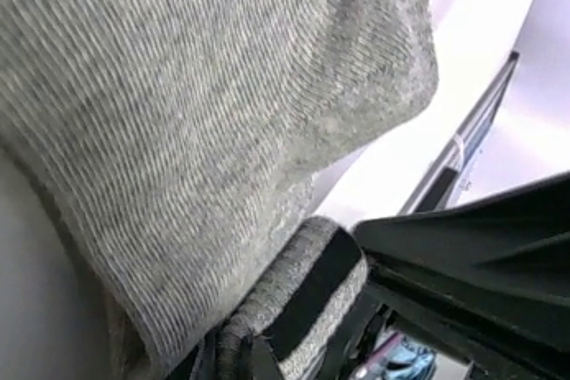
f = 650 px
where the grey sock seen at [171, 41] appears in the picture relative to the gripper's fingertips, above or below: above
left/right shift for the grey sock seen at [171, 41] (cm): left: 0.5
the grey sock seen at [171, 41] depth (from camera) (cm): 8.5
